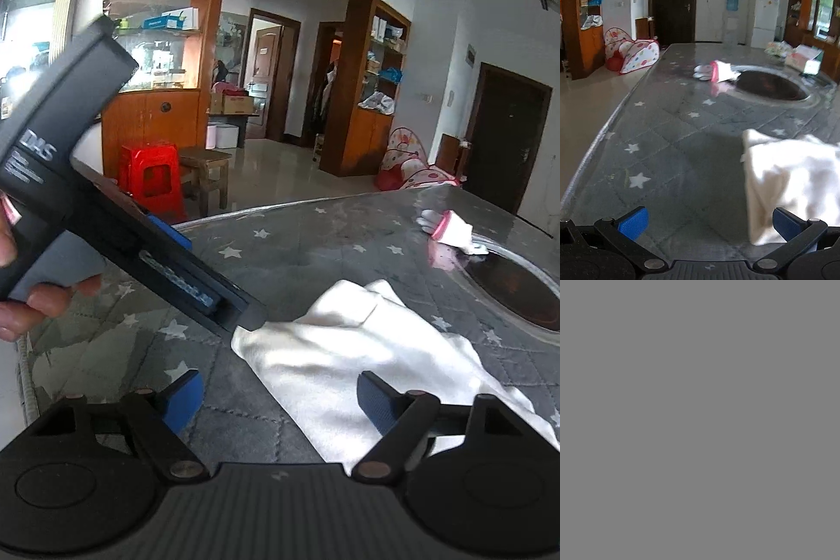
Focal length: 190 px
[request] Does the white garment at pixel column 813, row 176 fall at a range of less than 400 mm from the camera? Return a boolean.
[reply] True
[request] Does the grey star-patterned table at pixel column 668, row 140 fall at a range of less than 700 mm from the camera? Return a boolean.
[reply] True
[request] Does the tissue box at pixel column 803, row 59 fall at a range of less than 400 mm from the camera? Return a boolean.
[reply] False
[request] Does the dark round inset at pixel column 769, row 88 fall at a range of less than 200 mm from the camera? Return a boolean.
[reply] False
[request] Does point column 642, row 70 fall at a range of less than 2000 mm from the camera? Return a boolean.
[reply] False
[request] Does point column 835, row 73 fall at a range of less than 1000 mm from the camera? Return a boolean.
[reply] False
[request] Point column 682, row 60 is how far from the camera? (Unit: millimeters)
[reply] 663
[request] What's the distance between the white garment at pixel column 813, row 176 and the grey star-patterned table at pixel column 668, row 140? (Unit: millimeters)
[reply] 207
